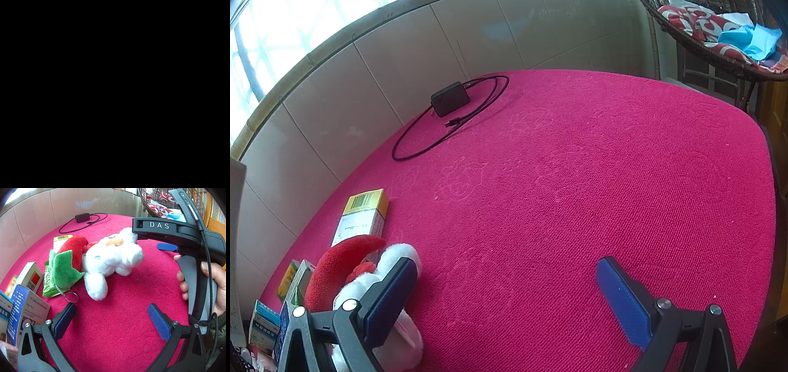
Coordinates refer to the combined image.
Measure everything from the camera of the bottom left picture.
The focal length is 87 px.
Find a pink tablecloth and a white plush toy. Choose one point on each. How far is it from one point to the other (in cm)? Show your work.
Pink tablecloth: pixel (120, 315), depth ≈ 10.5 cm
White plush toy: pixel (111, 255), depth ≈ 9.8 cm
Gap across the image ≈ 7.3 cm
Depth gap = 10.5 − 9.8 = 0.7 cm
Straight-line distance = √(gap across the image² + depth gap²) = √(7.3² + 0.7²) = 7.3 cm
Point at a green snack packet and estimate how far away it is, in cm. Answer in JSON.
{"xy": [48, 284], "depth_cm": 11.8}
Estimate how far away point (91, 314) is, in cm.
10.5
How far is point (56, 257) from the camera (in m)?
0.076
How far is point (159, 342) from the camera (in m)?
0.079
